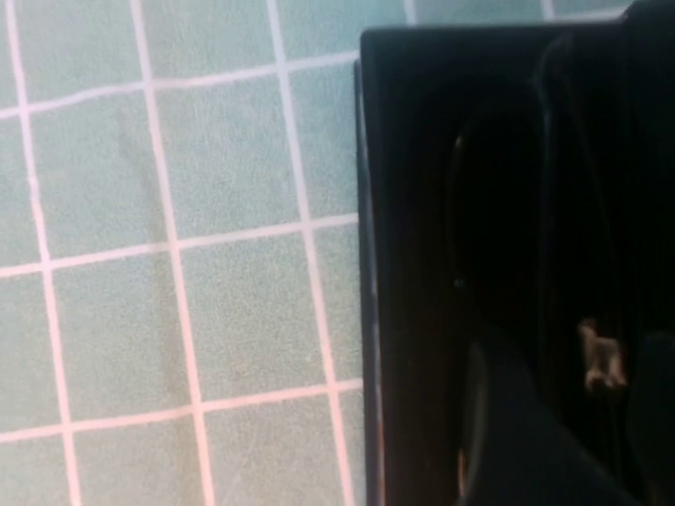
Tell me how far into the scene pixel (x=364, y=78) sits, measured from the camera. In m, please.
It's roughly 0.153 m from the lens.
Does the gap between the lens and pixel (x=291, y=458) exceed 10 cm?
yes
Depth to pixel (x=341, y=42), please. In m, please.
It's 0.189 m away.
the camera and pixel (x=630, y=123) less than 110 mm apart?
no
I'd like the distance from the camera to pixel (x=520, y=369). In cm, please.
The camera is 9.9 cm from pixel (x=520, y=369).
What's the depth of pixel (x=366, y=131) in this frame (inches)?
It's about 6.0 in away.
